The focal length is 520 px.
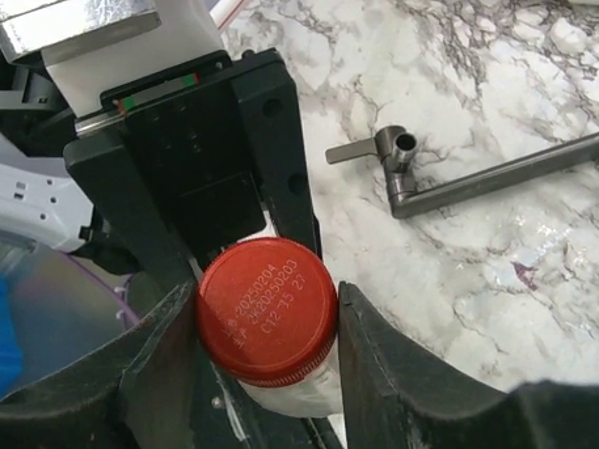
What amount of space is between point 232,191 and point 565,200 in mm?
294

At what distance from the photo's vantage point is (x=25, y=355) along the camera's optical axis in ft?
2.46

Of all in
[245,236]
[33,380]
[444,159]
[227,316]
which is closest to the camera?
[227,316]

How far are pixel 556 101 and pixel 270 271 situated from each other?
0.38 m

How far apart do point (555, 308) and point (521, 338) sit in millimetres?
33

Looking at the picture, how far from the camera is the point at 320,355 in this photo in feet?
0.30

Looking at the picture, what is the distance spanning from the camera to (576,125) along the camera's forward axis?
0.41 metres

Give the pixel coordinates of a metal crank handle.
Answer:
(498,172)

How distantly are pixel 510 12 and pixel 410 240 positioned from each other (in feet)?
0.76

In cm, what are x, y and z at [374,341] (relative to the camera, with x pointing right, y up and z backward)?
(1.4, -2.2, -9.7)

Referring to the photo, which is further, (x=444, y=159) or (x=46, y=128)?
(x=444, y=159)

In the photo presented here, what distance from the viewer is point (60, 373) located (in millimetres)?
79

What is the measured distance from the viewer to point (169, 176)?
205 millimetres

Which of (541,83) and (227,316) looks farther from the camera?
(541,83)

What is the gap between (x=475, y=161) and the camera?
0.45 m

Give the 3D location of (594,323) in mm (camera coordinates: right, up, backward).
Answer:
(209, -71, -364)

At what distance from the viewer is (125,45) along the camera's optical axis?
0.564ft

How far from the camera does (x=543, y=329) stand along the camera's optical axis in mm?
382

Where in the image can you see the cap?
(269, 309)
